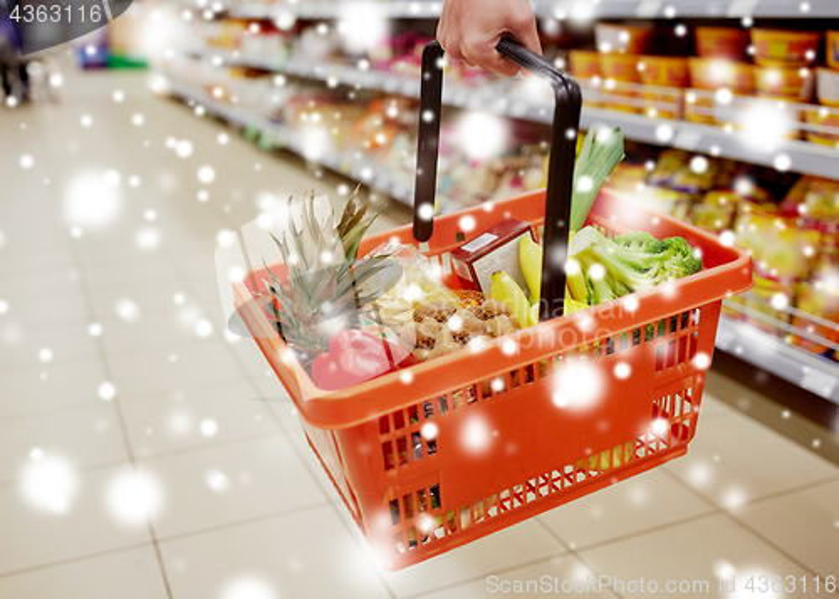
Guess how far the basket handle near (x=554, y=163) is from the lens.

96.0cm

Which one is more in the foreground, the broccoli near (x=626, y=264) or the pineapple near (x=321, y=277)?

the pineapple

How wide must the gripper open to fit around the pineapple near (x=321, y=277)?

10.9cm

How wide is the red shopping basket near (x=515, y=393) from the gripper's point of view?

44.5cm

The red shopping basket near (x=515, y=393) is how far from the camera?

102.6cm

